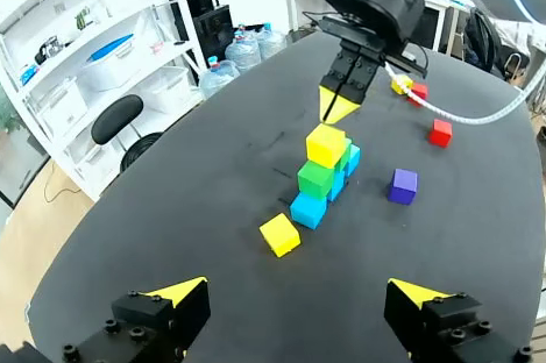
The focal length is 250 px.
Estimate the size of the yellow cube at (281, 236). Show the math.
Actual size ≈ 4.0 cm
Opposite edges: (271, 219), (290, 250)
Size in the image = √((290 - 271)² + (250 - 219)²) = 36 px
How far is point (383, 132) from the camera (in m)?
0.367
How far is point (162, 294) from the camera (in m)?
0.078
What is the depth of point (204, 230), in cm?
29.0
